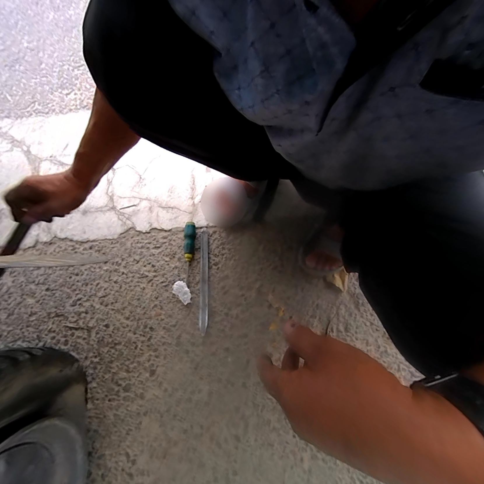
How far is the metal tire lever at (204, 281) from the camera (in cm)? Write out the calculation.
Edge pixels: (204, 228), (203, 335)
Real span across the line of sight ≈ 27.4 cm
Span in the image = sqrt((204 - 203)^2 + (335 - 228)^2) = 107 px
Focal length ≈ 220 px
Distance from the camera = focal length * real span / span in the image = 220 * 27.4 / 107 = 56.3 cm
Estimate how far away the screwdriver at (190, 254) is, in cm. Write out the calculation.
Edge pixels: (189, 221), (188, 286)
Real span across the line of sight ≈ 16.9 cm
Span in the image = sqrt((189 - 188)^2 + (286 - 221)^2) = 65 px
Distance from the camera = focal length * real span / span in the image = 220 * 16.9 / 65 = 57.2 cm
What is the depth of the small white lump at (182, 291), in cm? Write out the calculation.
Edge pixels: (173, 283), (191, 301)
Real span across the line of sight ≈ 6.2 cm
Span in the image = sqrt((191 - 173)^2 + (301 - 283)^2) = 25 px
Distance from the camera = focal length * real span / span in the image = 220 * 6.2 / 25 = 54.6 cm
